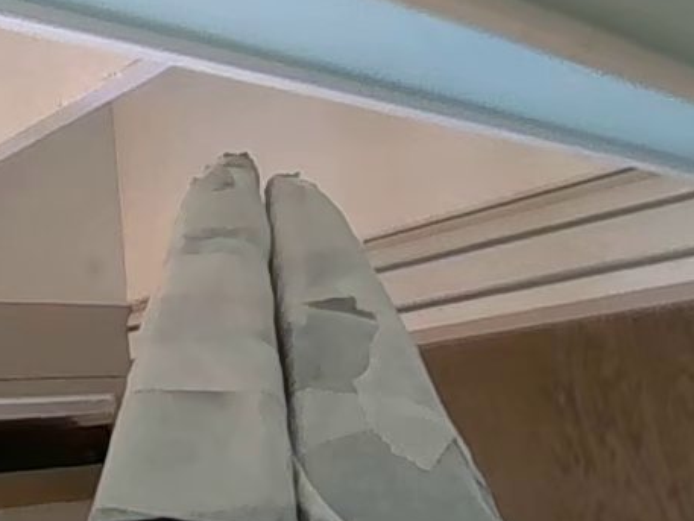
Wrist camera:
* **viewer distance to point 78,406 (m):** 1.17
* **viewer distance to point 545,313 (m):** 0.85
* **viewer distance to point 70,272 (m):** 1.12
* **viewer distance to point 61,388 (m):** 1.10
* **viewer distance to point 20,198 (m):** 1.08
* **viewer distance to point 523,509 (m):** 0.92
